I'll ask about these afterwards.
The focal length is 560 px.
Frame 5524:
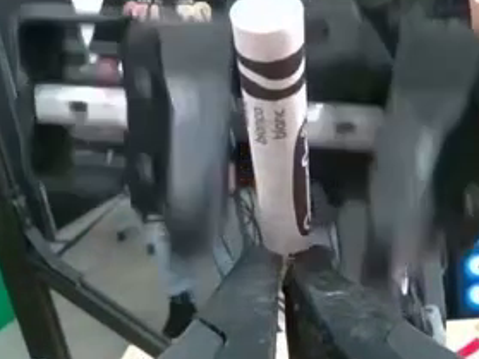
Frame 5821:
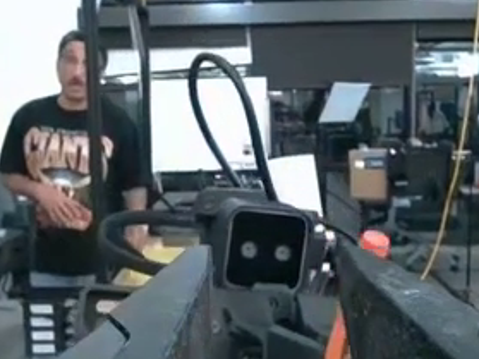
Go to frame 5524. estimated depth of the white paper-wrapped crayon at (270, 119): 3.7 inches
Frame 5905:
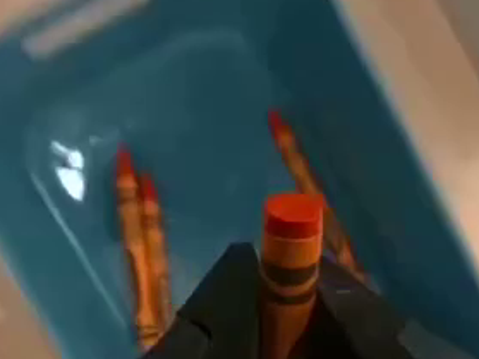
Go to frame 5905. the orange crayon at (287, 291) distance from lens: 3.3 inches
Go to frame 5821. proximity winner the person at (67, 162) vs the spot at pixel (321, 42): the person at (67, 162)
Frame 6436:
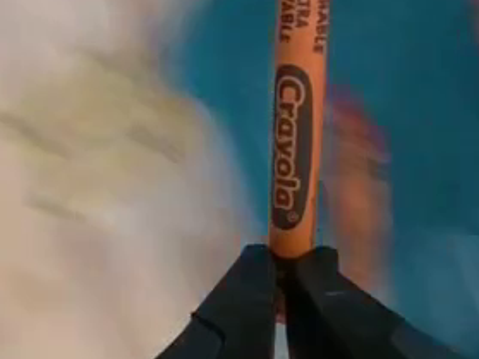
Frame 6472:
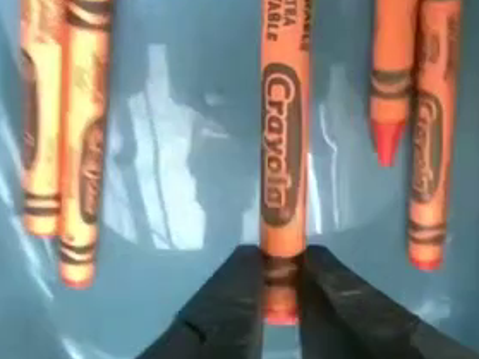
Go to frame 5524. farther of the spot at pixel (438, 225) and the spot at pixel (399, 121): the spot at pixel (438, 225)
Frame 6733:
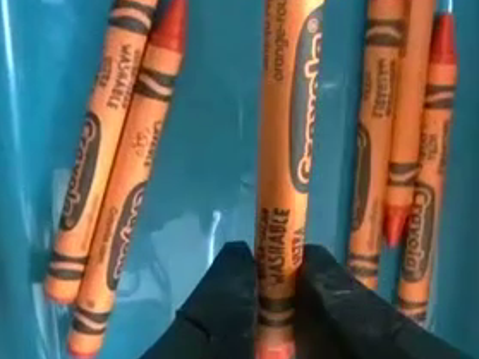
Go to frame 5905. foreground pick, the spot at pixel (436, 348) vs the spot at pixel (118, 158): the spot at pixel (436, 348)
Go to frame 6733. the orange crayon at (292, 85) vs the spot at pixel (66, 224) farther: the spot at pixel (66, 224)
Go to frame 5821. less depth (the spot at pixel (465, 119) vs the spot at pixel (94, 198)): the spot at pixel (94, 198)
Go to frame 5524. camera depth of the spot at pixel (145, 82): 5.7 inches
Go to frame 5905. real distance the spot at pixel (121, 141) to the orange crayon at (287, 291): 7.0 inches
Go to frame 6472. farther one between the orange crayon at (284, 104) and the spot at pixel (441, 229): the spot at pixel (441, 229)
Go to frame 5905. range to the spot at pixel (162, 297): 9.8 inches
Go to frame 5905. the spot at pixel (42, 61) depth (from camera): 7.7 inches
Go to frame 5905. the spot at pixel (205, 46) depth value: 9.7 inches
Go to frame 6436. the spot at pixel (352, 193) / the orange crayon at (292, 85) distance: 6.0 inches
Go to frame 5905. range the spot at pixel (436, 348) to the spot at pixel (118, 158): 7.7 inches
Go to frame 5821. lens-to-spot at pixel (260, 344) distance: 8.8 inches
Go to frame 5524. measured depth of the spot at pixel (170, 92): 5.3 inches
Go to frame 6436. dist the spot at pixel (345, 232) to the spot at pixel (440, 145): 2.1 inches
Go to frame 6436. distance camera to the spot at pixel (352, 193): 9.4 inches
